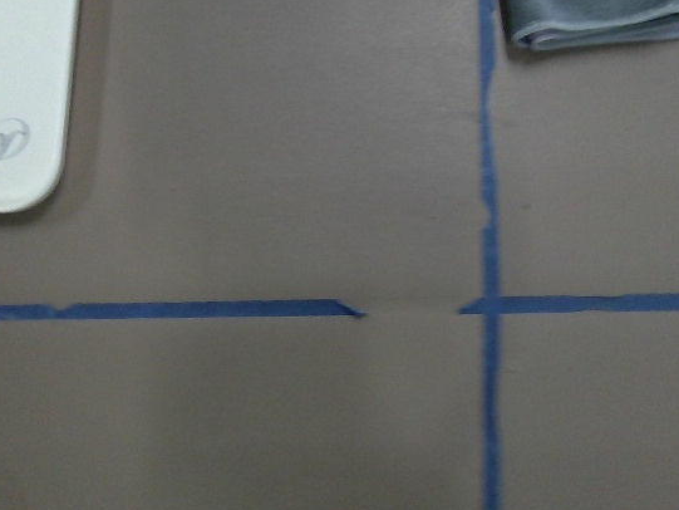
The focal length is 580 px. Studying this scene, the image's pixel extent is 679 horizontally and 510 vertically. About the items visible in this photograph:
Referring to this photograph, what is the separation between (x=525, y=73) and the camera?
0.350 meters

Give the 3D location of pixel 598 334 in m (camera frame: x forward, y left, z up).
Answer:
(0.338, -0.149, -0.046)

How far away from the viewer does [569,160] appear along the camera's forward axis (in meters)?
0.346

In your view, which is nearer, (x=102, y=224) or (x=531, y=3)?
(x=531, y=3)

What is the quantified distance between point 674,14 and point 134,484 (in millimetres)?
426

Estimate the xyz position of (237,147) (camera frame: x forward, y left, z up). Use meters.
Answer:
(0.361, 0.064, 0.067)

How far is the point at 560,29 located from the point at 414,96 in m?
0.091

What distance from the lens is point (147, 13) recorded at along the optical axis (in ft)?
1.220

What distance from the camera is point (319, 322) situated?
0.351 metres

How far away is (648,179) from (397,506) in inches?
9.48

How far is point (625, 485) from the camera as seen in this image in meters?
0.331

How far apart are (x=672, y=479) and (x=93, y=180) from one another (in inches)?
15.22

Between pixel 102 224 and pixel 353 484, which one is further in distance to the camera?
pixel 102 224

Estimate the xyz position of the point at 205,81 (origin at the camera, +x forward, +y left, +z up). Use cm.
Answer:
(36.6, 8.5, 11.1)

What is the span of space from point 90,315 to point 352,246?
16.9cm

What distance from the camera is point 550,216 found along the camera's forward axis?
1.130 ft

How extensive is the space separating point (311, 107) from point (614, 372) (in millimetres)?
237

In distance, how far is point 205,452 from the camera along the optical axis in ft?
1.152

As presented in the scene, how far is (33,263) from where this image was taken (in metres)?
0.367

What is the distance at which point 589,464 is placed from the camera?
0.334 meters
